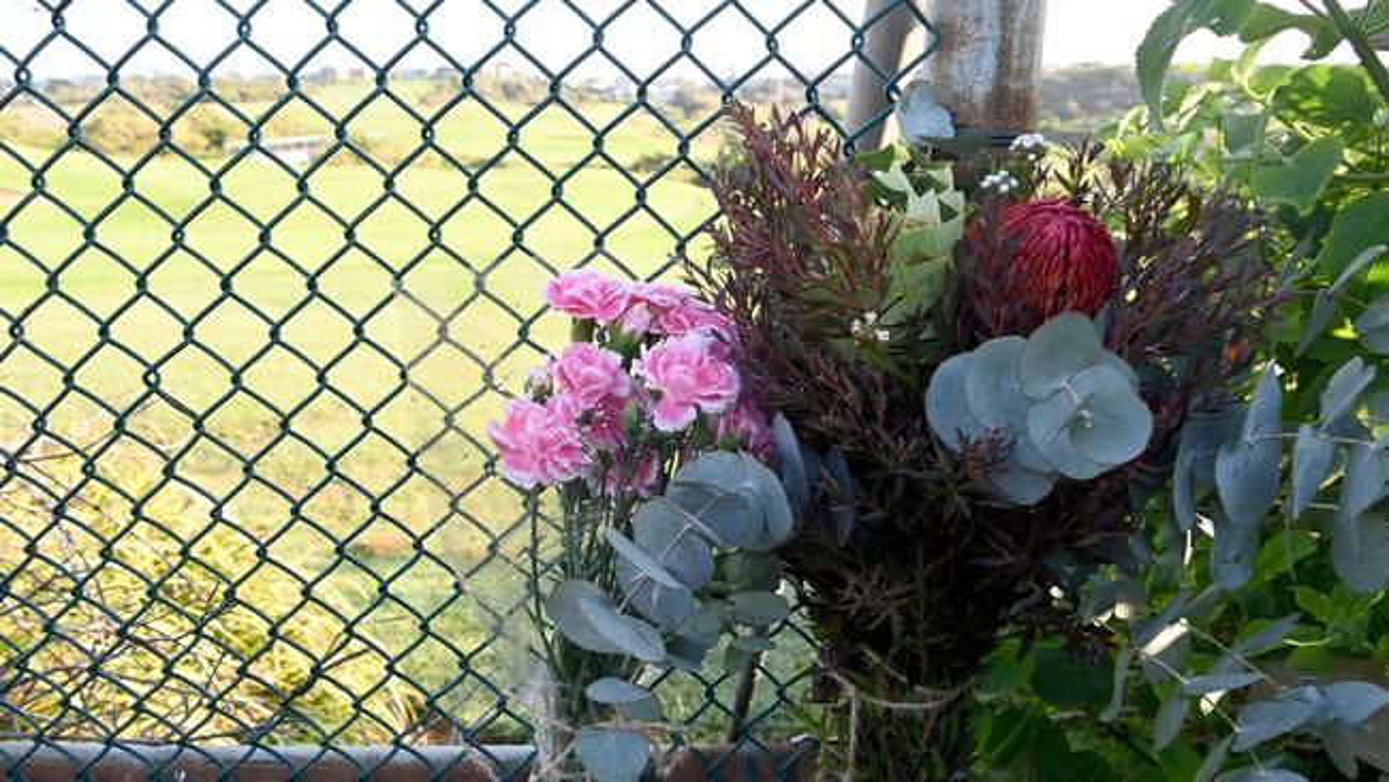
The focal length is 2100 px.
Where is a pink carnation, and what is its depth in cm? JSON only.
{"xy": [687, 379], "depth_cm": 116.0}
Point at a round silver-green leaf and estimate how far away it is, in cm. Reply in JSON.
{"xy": [996, 385], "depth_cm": 109.4}
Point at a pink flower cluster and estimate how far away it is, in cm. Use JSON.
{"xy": [627, 389], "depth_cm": 119.7}
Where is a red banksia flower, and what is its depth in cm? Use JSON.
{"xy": [1060, 257], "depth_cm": 110.8}
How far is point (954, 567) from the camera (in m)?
1.19
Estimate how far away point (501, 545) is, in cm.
129.5
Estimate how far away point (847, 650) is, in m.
1.23
